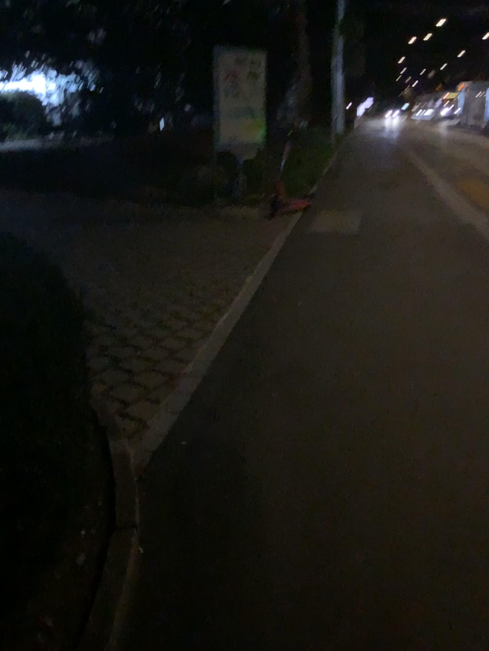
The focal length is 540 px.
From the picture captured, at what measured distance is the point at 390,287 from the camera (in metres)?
4.74

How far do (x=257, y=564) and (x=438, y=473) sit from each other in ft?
3.03

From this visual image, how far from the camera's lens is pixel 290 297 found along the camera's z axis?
453 cm

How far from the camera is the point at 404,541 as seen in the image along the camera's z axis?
6.33 ft

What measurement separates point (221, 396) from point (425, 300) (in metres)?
2.25

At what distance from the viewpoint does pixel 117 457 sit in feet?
7.52

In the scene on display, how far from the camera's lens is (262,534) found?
196 centimetres

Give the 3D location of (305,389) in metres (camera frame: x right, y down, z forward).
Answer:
(0.34, 0.39, 3.01)

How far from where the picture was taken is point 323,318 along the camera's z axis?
160 inches

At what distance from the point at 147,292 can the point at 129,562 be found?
310cm

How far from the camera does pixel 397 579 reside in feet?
5.80

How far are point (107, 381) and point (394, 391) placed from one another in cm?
160

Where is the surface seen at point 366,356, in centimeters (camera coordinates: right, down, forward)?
(78, 24, 342)

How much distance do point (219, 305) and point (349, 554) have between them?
8.92 feet

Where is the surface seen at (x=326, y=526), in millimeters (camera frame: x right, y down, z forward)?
(304, 767, 1999)

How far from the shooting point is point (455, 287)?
471 centimetres

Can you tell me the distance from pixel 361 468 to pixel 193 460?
730 millimetres

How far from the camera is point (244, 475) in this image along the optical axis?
7.49ft
